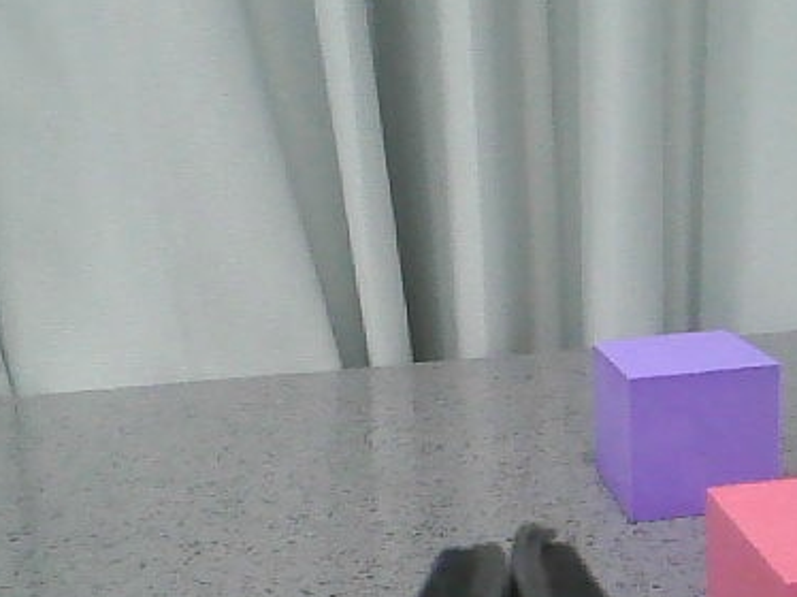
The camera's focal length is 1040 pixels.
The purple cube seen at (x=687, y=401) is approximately 7.5 cm in width.
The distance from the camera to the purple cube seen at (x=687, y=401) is 40.0 cm.
